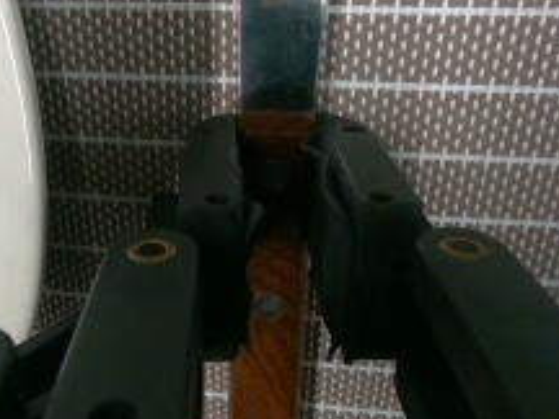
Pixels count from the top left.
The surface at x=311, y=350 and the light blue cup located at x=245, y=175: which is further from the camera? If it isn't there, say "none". none
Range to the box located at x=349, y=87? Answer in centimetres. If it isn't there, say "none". none
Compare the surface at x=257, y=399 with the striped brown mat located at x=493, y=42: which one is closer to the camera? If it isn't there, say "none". It's the striped brown mat located at x=493, y=42.
